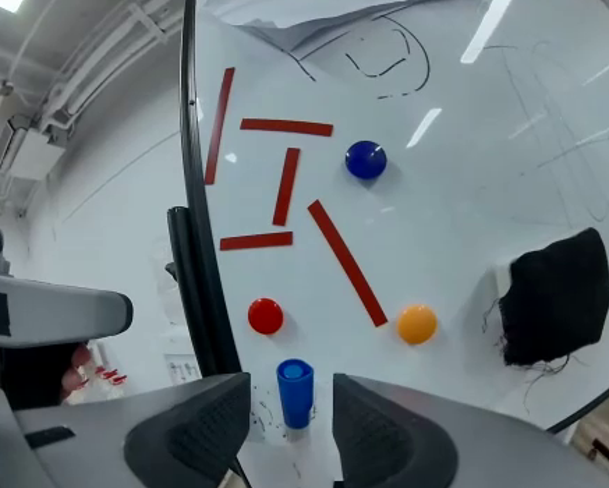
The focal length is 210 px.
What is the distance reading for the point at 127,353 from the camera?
129.2 cm

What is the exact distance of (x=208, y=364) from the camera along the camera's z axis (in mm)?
160

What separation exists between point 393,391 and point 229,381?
71 mm

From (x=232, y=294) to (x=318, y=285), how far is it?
0.074 meters

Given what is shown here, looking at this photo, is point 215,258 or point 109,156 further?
point 109,156

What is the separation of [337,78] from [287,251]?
6.17 inches

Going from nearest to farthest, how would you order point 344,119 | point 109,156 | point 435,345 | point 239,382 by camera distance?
point 239,382
point 435,345
point 344,119
point 109,156

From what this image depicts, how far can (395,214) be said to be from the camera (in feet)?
0.492

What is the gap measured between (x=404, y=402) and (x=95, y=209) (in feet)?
8.126

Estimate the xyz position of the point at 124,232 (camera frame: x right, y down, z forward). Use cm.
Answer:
(-141.5, -13.4, 134.2)

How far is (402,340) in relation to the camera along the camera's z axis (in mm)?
143

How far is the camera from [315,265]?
0.518 ft

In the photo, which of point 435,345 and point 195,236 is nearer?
point 435,345

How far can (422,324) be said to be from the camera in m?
0.136

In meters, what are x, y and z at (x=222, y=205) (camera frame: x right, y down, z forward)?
(-0.070, -0.034, 0.174)

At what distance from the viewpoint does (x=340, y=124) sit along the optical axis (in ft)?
0.525

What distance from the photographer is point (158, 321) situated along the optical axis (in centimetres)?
122.2
